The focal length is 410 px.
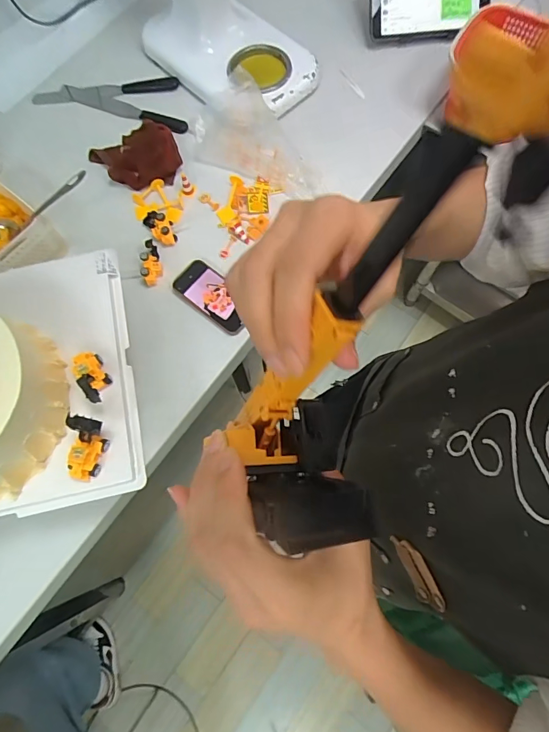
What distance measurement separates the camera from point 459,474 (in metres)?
0.288

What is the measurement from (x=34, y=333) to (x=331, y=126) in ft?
2.243

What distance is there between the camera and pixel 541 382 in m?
0.253

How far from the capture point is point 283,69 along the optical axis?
87.0cm

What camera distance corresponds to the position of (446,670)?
29.5 cm

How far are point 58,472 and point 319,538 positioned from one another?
0.428 m

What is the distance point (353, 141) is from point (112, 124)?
511 millimetres

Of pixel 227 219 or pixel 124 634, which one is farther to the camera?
pixel 124 634

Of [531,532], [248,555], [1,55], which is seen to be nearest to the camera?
[248,555]

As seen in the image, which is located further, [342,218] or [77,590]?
[77,590]

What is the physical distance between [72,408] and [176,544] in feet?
3.296

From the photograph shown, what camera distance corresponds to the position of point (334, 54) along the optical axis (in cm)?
87.1

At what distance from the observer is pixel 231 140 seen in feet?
2.621

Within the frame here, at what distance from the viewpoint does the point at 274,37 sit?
2.872ft

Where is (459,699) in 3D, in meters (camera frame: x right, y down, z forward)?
(0.124, 0.223, 0.277)

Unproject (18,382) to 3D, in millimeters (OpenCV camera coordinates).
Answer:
(-281, 18, 455)

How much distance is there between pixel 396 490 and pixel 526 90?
1.020 ft

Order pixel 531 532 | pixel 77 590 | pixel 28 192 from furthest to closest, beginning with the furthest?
pixel 77 590 → pixel 28 192 → pixel 531 532

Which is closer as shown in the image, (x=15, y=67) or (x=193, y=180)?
(x=193, y=180)

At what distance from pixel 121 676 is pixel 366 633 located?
1.305 meters

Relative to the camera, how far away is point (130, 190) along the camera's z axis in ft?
2.635

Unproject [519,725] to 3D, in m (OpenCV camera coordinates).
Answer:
(0.161, 0.236, 0.272)

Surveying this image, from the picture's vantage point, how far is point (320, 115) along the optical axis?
846 millimetres
